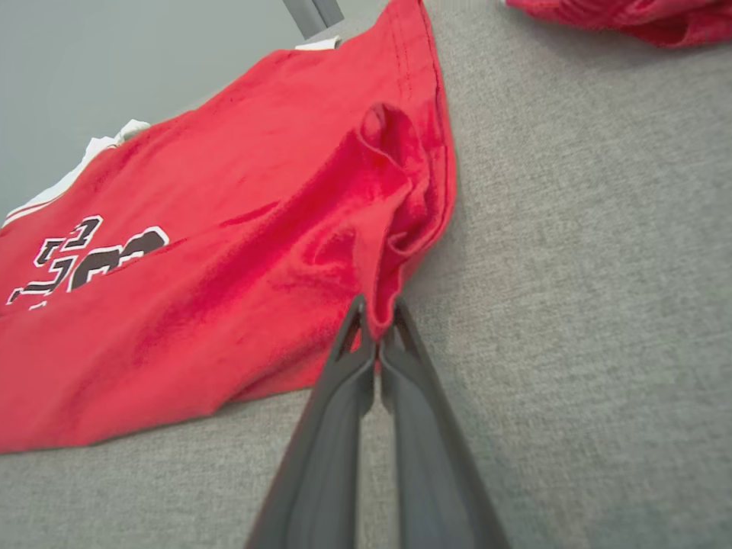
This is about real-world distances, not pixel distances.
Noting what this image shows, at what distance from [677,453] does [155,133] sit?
0.988ft

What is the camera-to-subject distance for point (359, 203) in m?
0.131

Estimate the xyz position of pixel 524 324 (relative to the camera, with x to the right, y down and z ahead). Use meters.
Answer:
(0.042, 0.013, 0.101)

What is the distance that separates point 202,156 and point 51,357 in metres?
0.122

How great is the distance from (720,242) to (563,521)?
77 millimetres

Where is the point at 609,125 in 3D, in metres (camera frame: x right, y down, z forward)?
(0.078, -0.048, 0.119)

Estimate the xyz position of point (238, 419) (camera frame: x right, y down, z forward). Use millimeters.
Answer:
(-42, 47, 122)

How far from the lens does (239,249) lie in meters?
0.137

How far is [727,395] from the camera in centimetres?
7.8

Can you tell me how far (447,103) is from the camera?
15.5 cm

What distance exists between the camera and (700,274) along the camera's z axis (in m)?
0.090

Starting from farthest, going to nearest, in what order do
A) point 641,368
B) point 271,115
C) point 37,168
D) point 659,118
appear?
point 37,168 > point 271,115 > point 659,118 > point 641,368

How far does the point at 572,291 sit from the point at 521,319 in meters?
0.015

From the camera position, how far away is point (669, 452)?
0.077 metres

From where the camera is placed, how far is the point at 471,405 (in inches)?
3.82

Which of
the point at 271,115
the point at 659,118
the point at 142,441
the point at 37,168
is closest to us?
the point at 659,118

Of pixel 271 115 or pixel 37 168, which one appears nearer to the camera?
pixel 271 115

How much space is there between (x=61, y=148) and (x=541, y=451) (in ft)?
2.981

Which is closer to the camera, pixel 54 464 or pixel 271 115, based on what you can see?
pixel 54 464

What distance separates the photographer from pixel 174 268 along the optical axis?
157 millimetres

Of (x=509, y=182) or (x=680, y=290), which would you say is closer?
(x=680, y=290)

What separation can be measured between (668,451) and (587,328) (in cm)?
3.0

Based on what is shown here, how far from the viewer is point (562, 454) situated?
0.278 feet
